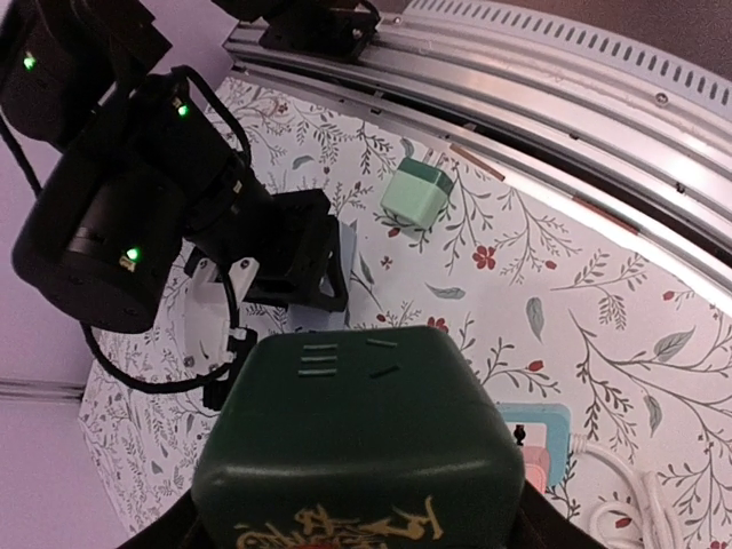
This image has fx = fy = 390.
- how wide would u say the small light green cube is
Answer in a sentence.
- From the image, the width of the small light green cube is estimated at 4.5 cm.
- Can you tell how far the small light green cube is from the camera? Answer in a sentence.
- The small light green cube is at a depth of 28.5 cm.
